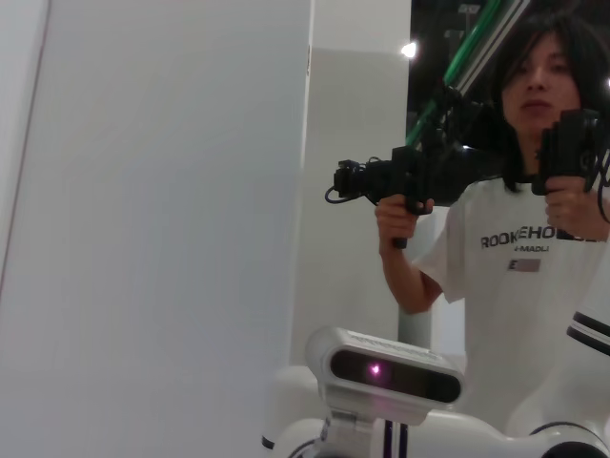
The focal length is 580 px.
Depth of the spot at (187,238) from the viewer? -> around 78.1 centimeters
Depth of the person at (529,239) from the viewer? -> around 102.9 centimeters
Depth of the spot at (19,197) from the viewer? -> around 77.9 centimeters
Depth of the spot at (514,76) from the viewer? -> around 100.4 centimeters
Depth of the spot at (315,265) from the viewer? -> around 167.4 centimeters
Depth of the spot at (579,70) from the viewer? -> around 94.4 centimeters
